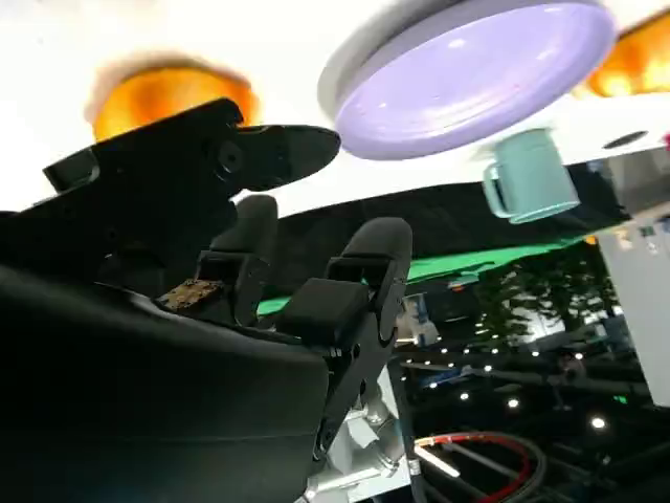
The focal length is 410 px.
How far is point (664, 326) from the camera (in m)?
2.214
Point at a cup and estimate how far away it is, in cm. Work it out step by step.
Position in the image: (534, 189)
Edges: (486, 195), (561, 164)
Size in pixels = √((561 - 486)² + (195 - 164)²) = 81 px
Actual size ≈ 9.0 cm
Distance = focal length · actual size / size in pixels = 410 · 9.0 / 81 = 45.6 cm
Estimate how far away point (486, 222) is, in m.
0.977
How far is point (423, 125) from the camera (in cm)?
36.2
